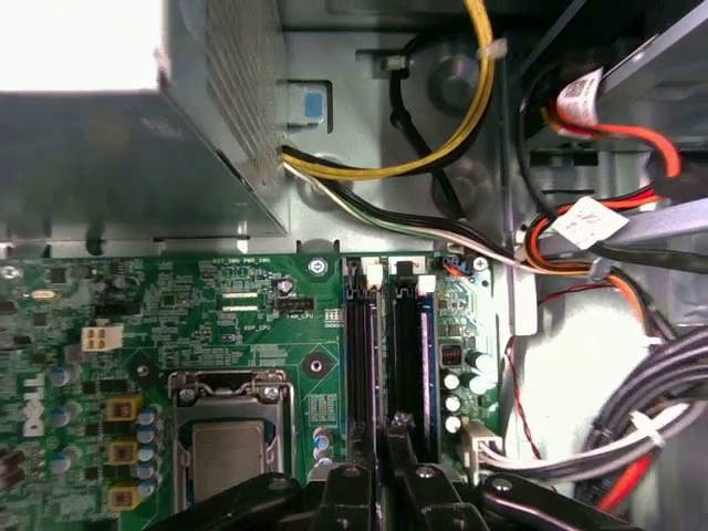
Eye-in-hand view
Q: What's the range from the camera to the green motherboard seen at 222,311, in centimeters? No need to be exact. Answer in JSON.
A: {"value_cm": 19}
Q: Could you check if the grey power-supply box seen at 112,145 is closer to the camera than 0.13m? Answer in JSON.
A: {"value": true}
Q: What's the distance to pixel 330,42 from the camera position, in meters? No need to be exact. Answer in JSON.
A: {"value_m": 0.21}
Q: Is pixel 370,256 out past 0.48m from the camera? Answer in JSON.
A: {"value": false}
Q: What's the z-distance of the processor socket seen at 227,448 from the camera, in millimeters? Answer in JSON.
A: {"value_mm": 184}
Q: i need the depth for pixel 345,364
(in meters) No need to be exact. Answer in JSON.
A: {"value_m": 0.19}
